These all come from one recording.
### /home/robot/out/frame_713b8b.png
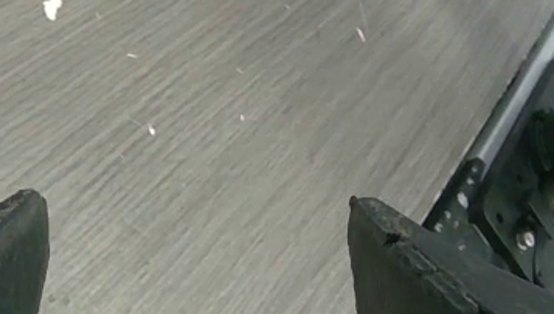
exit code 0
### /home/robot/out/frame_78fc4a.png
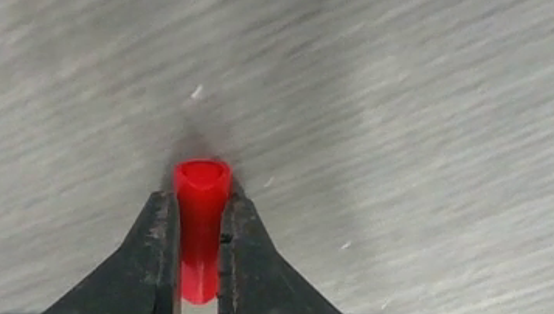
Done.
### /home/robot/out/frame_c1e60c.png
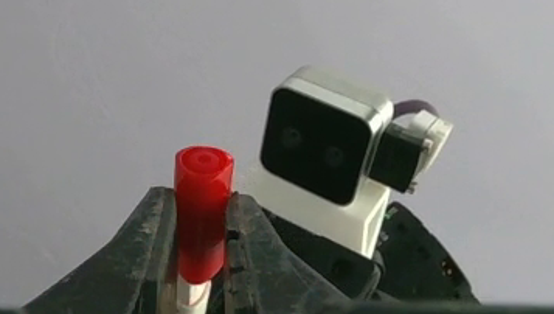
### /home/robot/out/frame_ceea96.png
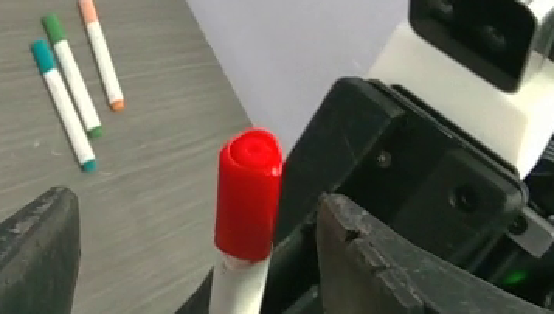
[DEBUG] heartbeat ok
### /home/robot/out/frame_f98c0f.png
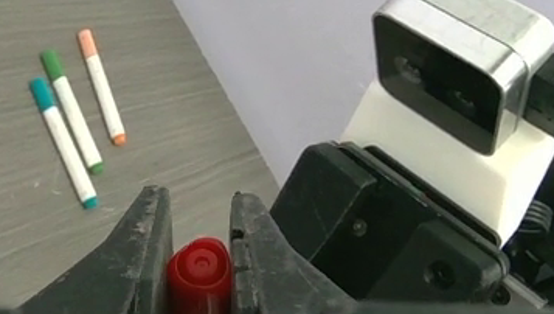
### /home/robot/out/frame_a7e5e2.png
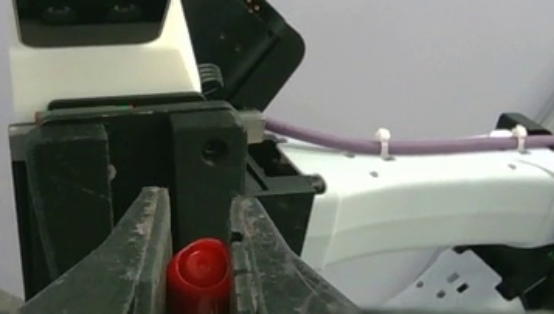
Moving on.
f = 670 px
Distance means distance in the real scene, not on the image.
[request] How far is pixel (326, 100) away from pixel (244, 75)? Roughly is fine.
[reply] 430 millimeters.
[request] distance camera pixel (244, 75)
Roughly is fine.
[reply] 281 millimeters.
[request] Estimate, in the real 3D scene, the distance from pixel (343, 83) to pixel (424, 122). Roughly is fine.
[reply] 102 millimeters.
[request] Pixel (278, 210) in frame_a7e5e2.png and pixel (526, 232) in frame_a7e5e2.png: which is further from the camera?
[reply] Pixel (526, 232) in frame_a7e5e2.png.
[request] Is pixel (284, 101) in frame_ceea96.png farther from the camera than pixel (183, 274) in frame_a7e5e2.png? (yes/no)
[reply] Yes.
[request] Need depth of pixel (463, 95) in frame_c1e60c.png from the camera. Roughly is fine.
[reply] 755 millimeters.
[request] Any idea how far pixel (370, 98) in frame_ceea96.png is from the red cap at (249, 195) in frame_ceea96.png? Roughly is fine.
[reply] 85 millimeters.
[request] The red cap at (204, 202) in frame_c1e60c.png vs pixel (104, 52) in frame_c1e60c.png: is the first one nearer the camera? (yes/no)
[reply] Yes.
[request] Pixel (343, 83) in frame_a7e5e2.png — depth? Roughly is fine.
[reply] 701 millimeters.
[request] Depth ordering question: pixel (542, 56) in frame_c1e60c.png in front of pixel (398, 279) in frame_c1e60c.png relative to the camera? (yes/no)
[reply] No.
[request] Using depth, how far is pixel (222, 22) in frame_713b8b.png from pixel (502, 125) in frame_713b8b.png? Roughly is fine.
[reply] 220 millimeters.
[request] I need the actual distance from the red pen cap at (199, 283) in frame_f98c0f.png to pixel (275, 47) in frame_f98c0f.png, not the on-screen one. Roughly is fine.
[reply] 651 millimeters.
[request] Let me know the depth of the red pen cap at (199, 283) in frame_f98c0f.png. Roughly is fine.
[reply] 120 millimeters.
